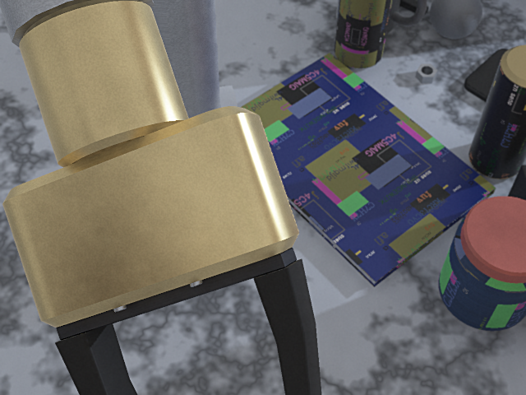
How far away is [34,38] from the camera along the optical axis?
29.9cm

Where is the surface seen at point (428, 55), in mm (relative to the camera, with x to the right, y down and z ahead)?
(183, -156, 851)

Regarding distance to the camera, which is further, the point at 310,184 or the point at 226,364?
the point at 310,184

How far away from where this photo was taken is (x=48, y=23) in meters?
0.295

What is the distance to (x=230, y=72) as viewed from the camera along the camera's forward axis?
0.836m

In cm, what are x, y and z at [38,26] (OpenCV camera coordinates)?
(-8.7, -6.6, 29.8)

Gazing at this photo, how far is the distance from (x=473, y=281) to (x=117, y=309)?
377 mm

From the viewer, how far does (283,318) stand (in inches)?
11.57

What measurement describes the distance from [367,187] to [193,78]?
0.286 meters

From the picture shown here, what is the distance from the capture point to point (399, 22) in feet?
2.782

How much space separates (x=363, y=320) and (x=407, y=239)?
89 millimetres

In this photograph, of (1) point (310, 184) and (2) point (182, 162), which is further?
(1) point (310, 184)

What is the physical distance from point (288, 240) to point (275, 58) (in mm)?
576

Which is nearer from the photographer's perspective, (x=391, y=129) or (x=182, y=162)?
(x=182, y=162)

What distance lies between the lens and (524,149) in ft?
2.345

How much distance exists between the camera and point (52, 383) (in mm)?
633

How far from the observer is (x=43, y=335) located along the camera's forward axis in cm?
65.7
